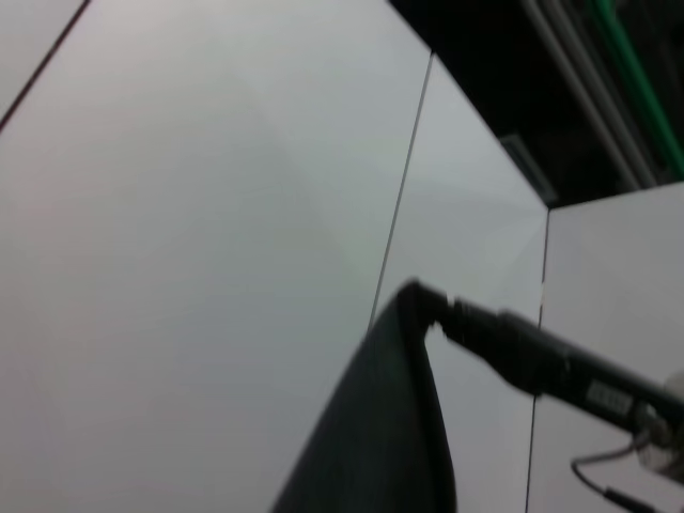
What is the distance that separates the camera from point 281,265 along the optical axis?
0.64 meters

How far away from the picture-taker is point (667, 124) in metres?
2.65

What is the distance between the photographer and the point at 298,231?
670 mm

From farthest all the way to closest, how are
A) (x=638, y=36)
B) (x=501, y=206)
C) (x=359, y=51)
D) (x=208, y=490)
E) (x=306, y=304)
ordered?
(x=638, y=36) → (x=501, y=206) → (x=359, y=51) → (x=306, y=304) → (x=208, y=490)

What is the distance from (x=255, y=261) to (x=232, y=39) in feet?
0.76

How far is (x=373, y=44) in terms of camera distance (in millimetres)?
846

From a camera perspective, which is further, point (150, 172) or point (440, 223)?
point (440, 223)

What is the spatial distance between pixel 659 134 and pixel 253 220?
97.79 inches

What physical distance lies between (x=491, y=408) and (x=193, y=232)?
50.4 cm

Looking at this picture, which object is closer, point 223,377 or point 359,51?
point 223,377

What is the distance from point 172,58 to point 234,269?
20.3 centimetres

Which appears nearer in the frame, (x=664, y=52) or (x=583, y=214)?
(x=583, y=214)

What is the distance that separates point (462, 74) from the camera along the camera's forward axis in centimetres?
268.7

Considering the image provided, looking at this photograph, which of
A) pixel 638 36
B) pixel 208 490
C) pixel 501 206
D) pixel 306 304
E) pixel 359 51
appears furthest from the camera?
pixel 638 36

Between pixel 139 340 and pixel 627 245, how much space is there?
2.675 ft

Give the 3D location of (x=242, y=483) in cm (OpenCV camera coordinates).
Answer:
(-7.9, 19.0, 55.5)

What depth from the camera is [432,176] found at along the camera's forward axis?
88.6cm

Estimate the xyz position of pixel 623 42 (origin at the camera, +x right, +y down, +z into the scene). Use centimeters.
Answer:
(102.0, -77.2, 232.4)

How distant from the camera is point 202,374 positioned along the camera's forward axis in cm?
55.1

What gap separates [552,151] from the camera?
2903mm

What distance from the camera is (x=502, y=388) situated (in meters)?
0.92

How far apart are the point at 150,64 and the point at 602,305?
75.4cm

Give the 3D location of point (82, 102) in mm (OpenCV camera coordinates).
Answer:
(-203, -127, 528)
